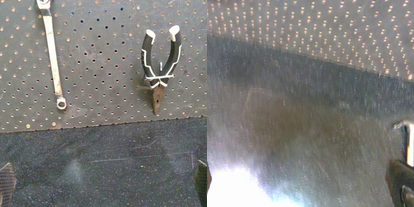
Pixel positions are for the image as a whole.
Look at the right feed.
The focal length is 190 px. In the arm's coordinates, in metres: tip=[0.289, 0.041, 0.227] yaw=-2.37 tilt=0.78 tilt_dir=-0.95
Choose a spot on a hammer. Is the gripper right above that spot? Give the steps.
Hammer: pixel (409, 141)
Going straight down, the gripper lands at: (279, 159)
Error right in the image ≈ 0.244 m
Error up in the image ≈ 0.039 m
Image right, in the arm's axes = (cos(yaw), sin(yaw)) = (cos(-2.37), sin(-2.37)) = (-0.717, -0.697)
Image up, in the arm's axes = (-sin(yaw), cos(yaw)) = (0.697, -0.717)
Move = error right × image right + error up × image up = 0.244 × (-0.717, -0.697) + 0.039 × (0.697, -0.717) = (-0.148, -0.198) m
Target = tip + move = (0.289, 0.041) + (-0.148, -0.198) = (0.141, -0.157) m
Length of the move = √((-0.148)² + (-0.198)²) = 0.247 m
Lined up (within 0.02 m)? 0.247 ≥ 0.02, so no
